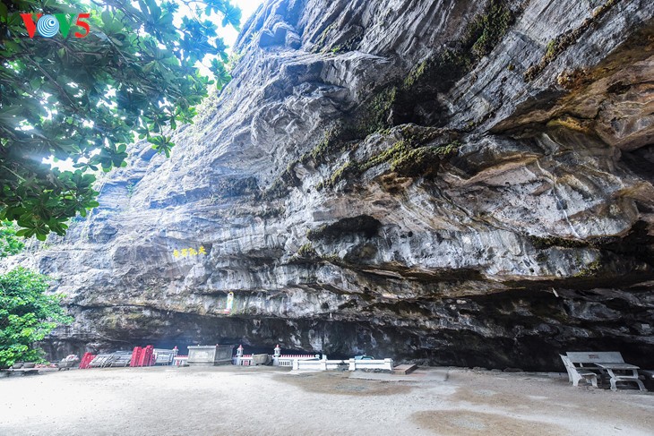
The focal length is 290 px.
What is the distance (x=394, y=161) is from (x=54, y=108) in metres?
6.82

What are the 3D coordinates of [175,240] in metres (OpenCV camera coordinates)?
(-9.14, 1.35, 17.53)

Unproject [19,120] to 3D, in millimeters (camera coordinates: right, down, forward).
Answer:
(-3834, -1217, 3629)

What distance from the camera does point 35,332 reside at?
42.6ft

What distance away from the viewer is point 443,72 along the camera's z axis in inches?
298

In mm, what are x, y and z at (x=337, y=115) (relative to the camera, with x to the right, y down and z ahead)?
(343, -3427, 9688)

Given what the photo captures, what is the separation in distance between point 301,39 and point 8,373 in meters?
19.8

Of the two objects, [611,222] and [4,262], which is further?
[4,262]

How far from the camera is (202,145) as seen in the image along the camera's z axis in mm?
16672

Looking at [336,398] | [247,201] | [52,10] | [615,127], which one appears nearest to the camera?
[52,10]

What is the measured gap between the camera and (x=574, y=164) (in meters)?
6.26

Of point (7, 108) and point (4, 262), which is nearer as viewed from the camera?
point (7, 108)

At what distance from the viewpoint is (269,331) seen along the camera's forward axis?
20.1 metres

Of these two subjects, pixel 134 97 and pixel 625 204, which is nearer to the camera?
pixel 134 97

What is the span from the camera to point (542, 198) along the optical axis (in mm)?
7055

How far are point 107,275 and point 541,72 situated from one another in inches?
915

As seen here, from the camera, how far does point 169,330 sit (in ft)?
67.8

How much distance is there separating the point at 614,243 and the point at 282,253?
1216cm

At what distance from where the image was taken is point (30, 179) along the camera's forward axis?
3777mm

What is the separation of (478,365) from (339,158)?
13766 mm

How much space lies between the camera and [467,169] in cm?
731

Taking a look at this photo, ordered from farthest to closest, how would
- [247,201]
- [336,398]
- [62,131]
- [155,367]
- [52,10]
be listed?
1. [155,367]
2. [247,201]
3. [336,398]
4. [62,131]
5. [52,10]

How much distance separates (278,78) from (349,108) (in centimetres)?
318
